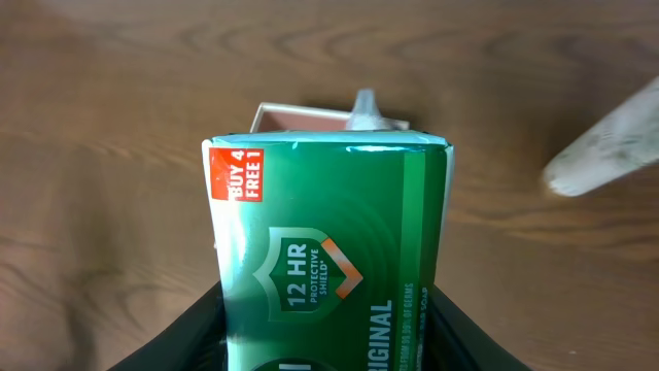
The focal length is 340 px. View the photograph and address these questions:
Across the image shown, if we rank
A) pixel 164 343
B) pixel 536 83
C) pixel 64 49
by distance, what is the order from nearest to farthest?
pixel 164 343
pixel 536 83
pixel 64 49

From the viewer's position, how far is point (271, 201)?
0.235 feet

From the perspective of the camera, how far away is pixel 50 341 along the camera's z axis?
0.52m

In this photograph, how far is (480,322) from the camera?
0.39 m

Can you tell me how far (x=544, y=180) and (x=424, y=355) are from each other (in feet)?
1.34

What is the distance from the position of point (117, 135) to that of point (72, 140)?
106mm

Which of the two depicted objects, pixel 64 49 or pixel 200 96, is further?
pixel 64 49

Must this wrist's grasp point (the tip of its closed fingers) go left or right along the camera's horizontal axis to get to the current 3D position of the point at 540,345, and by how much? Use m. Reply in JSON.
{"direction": "right", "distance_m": 0.236}

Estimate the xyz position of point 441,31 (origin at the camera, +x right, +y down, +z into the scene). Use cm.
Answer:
(17.2, -22.8, 49.6)

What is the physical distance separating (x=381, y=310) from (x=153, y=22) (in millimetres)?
768

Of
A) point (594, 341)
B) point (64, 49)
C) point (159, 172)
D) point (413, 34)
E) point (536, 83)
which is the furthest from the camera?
point (64, 49)

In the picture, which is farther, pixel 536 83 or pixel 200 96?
pixel 200 96

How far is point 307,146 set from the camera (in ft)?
0.23

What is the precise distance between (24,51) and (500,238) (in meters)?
1.02

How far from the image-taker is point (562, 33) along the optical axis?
0.45m

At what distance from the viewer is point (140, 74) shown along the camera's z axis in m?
0.63

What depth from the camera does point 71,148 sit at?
621 millimetres

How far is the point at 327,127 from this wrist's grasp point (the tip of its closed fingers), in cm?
35.5

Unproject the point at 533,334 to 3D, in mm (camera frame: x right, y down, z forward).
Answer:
(232, 168, 369)

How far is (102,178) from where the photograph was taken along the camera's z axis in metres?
0.58

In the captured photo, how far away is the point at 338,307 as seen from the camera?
0.244 feet

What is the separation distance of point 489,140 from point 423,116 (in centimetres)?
9.2

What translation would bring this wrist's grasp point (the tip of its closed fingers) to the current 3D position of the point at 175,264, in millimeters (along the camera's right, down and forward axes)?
(-228, 87, 408)

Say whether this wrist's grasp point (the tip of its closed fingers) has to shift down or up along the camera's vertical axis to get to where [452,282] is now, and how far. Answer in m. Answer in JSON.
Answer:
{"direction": "down", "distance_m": 0.085}

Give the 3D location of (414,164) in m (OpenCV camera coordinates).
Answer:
(0.018, -0.004, 0.069)

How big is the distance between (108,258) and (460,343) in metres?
0.61

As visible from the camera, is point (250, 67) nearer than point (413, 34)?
No
